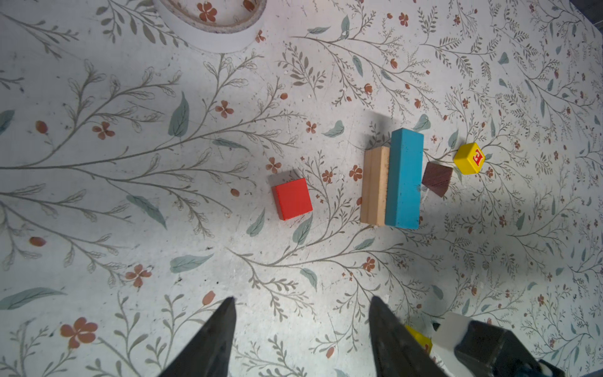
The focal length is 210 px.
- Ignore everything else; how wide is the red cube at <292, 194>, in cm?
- About 3.2 centimetres, judging by the image.
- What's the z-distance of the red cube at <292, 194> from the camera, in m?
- Depth: 0.191 metres.
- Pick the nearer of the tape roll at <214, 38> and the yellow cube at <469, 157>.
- The tape roll is nearer.
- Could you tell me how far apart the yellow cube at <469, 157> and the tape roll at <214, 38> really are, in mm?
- Roughly 319 millimetres in a straight line.
